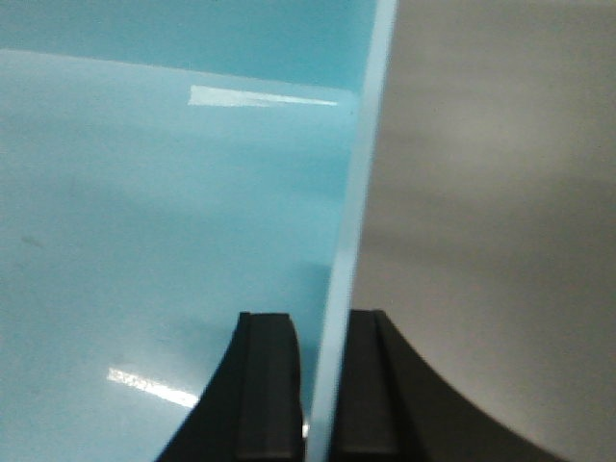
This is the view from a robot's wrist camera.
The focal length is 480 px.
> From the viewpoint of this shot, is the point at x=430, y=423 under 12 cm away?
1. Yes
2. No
1
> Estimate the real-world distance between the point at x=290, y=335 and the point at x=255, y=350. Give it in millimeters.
9 mm
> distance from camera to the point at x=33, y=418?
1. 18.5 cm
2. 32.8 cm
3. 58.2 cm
1
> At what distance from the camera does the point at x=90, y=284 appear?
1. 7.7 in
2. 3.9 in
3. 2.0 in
1
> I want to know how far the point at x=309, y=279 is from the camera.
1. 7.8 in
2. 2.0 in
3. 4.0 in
1
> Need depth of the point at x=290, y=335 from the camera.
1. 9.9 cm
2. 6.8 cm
1
